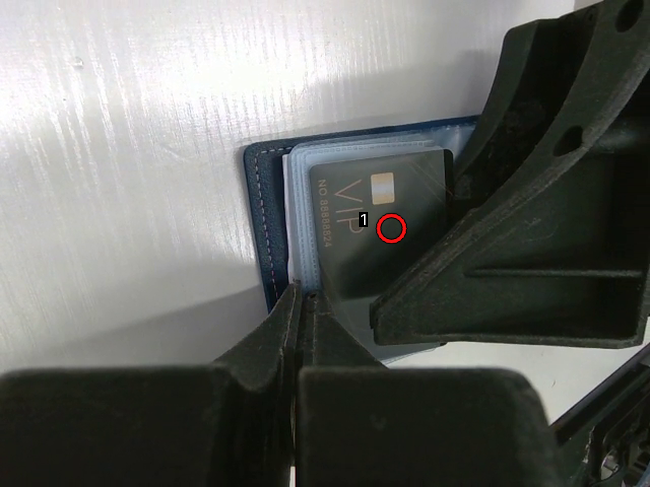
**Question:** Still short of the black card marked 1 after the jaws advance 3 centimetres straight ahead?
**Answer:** no

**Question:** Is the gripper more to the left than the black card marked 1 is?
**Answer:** yes

